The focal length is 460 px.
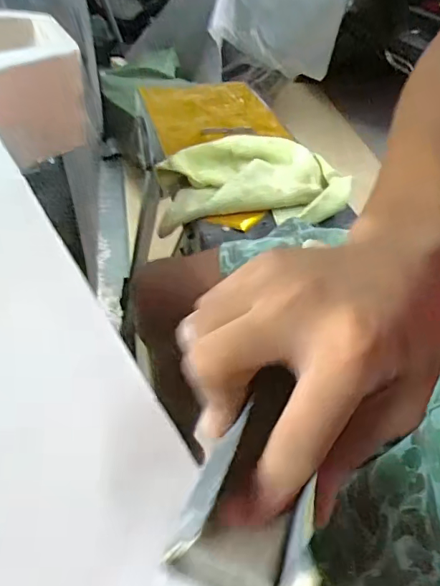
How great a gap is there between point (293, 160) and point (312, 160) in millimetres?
29

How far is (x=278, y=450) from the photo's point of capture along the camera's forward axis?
173mm

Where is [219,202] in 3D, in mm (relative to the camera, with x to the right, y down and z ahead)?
(-1, -128, 651)

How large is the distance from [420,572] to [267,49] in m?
2.333

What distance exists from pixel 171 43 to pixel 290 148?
195.1cm

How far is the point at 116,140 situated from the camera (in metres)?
2.008

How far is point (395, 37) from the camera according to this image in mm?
2315

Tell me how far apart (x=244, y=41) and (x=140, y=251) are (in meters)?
1.217

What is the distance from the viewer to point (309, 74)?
2283 millimetres

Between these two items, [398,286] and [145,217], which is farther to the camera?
[145,217]

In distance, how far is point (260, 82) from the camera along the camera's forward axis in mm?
2343

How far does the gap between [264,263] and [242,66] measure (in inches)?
91.13

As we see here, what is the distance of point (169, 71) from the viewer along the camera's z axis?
2.196m

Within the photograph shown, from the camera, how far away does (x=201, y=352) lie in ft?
0.584

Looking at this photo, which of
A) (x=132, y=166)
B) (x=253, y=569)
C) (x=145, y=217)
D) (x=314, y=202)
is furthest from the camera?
(x=132, y=166)

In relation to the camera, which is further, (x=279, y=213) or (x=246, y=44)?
(x=246, y=44)

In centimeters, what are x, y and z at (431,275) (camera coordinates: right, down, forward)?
(9.7, -0.8, 21.1)

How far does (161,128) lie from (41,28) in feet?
0.812

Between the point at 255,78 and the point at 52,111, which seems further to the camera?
the point at 255,78

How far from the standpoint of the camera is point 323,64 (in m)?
2.253

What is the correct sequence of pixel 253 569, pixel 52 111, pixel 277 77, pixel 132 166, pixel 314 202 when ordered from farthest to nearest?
pixel 277 77, pixel 132 166, pixel 52 111, pixel 314 202, pixel 253 569

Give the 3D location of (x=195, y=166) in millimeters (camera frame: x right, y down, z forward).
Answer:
(-36, -192, 702)

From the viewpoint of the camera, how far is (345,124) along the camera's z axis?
2470 mm
